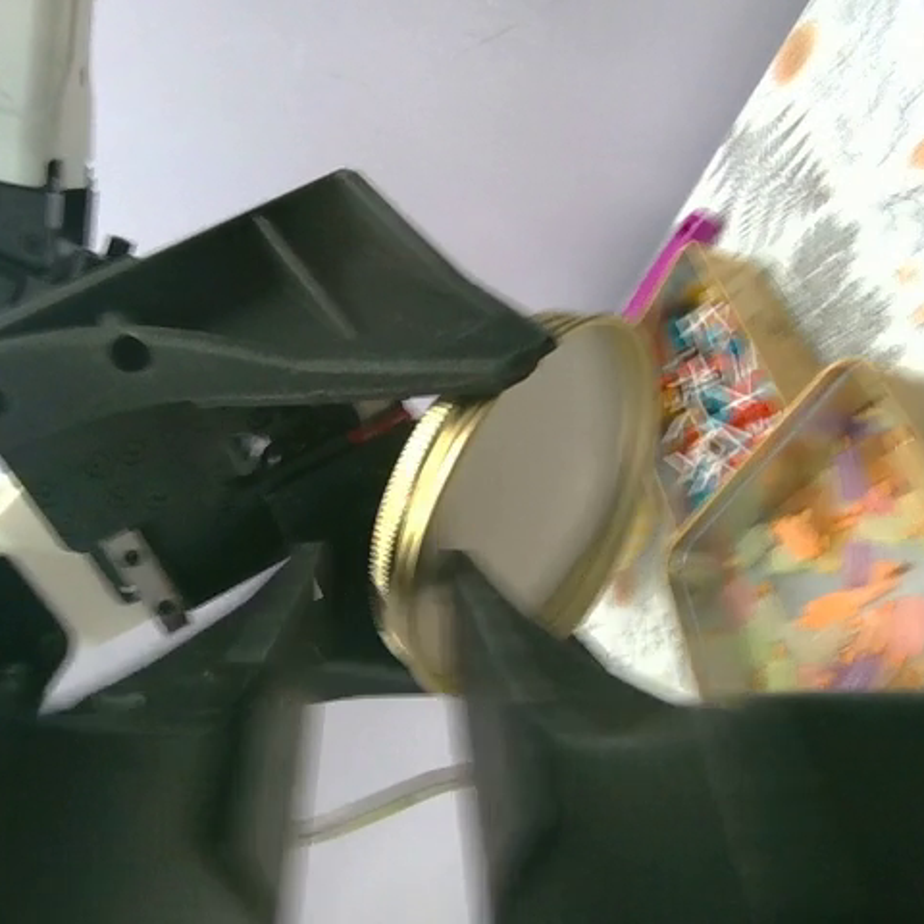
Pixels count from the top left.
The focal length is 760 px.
Question: Is the round gold lid left or right of the robot hand?
Answer: Right

Question: Is the round gold lid still farther away than 1cm along the line the tool tip is pointing?
Answer: Yes

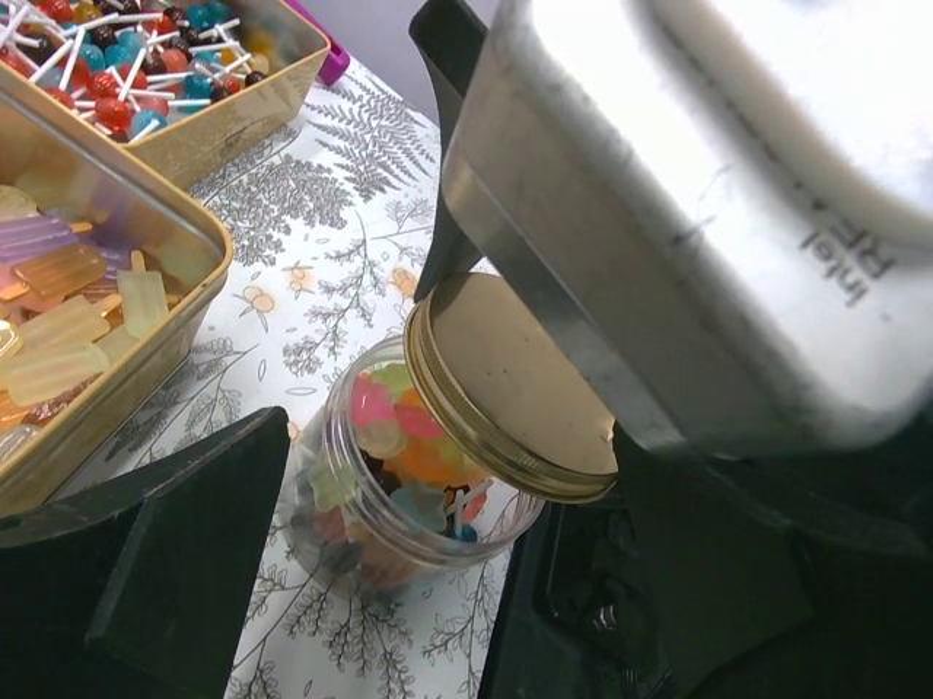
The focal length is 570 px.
Question: Is the fern-printed table cover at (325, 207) left or right of the robot hand?
Answer: Left

Question: Is the round gold lid still farther away than 3cm along the line the tool tip is pointing?
Answer: No

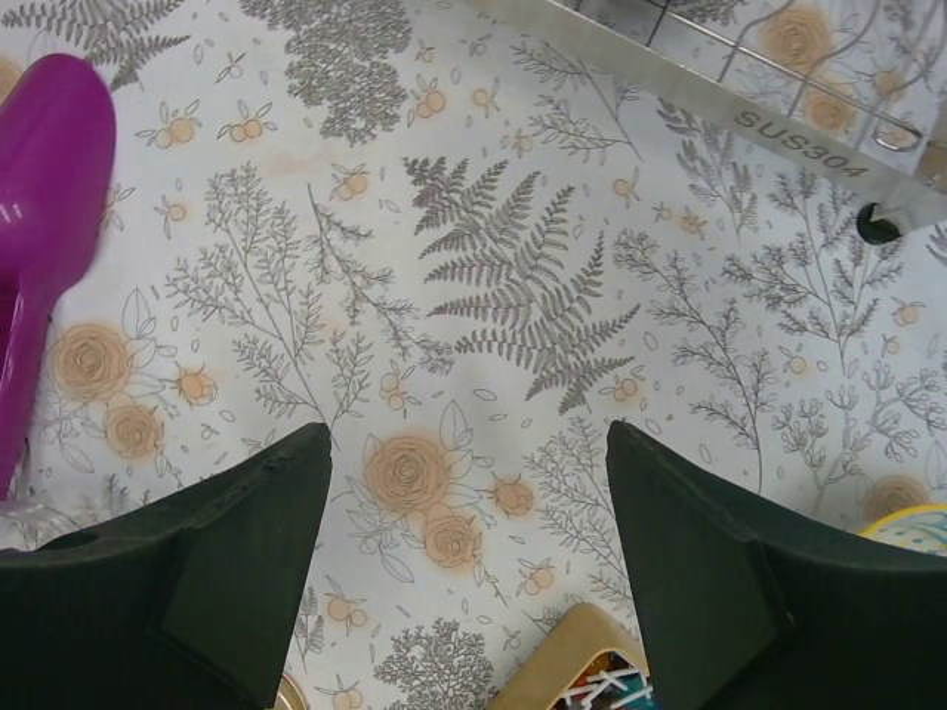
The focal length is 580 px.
Question: Is the patterned bowl at (915, 528) left or right of the robot hand?
Answer: Right

Question: Is the patterned bowl at (915, 528) still farther away than 5.4cm along the line the tool tip is pointing?
Answer: No

